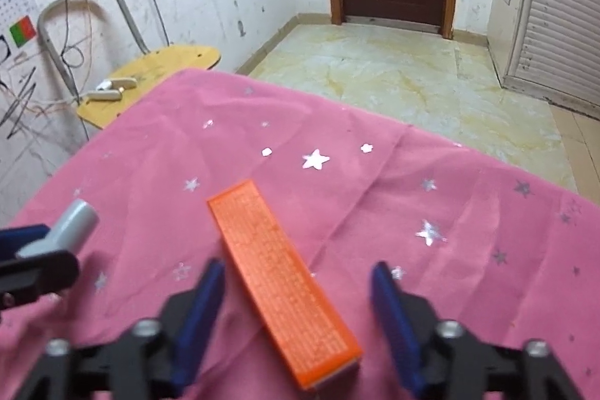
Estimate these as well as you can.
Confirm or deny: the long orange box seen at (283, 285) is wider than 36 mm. no
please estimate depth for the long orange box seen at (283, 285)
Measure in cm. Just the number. 11.1
